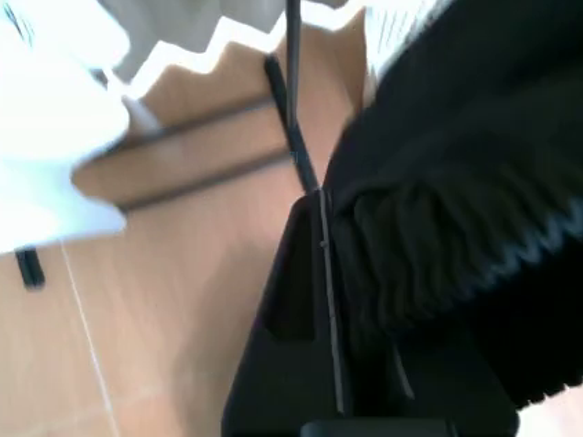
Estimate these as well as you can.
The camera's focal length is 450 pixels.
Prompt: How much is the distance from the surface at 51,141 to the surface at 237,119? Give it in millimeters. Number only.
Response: 580

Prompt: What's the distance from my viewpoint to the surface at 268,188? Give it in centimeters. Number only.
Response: 123.0

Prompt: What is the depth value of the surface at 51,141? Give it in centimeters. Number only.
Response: 74.2

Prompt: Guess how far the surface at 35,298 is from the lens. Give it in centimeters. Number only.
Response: 120.2

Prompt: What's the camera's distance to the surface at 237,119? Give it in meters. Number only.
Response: 1.249

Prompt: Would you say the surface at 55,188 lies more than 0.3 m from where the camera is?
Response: yes

